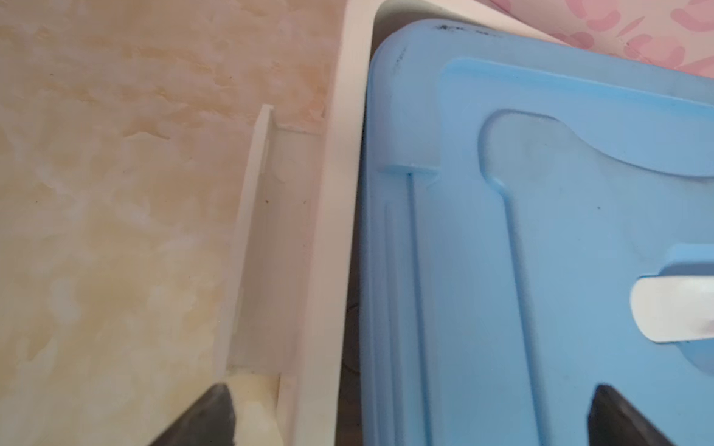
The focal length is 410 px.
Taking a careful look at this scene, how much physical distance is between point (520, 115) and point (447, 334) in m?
0.094

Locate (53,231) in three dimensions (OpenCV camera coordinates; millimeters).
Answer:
(-178, 3, 270)

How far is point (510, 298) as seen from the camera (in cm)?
15.0

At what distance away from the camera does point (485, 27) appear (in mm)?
189

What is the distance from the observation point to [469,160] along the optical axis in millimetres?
160

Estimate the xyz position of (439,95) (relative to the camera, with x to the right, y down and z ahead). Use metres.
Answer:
(0.035, -0.050, 0.163)

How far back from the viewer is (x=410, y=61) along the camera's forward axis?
0.163 meters

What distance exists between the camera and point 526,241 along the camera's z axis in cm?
15.7

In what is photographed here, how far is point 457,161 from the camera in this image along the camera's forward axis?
15.8 cm

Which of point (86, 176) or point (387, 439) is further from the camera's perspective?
point (86, 176)

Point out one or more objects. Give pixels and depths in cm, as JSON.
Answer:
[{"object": "lid", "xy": [628, 189], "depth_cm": 17.8}]

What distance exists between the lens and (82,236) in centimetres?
27.4

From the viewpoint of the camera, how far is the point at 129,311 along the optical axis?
27.4cm

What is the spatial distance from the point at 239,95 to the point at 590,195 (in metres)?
0.259

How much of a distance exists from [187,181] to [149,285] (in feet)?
0.218

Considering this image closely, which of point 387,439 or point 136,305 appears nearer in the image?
point 387,439

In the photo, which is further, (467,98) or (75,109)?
(75,109)

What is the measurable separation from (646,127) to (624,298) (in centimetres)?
8.8
